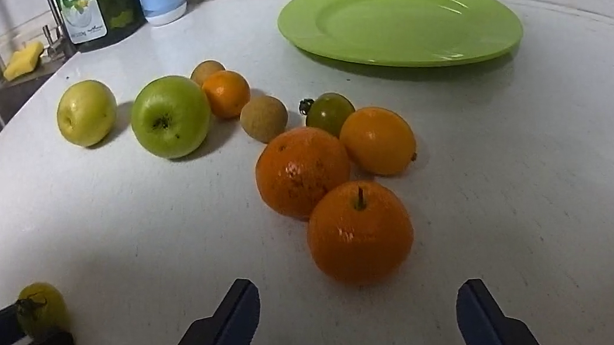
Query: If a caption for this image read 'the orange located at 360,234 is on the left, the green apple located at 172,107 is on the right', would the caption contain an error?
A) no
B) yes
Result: B)
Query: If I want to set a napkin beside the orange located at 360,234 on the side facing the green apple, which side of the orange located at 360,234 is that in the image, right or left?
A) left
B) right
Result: A)
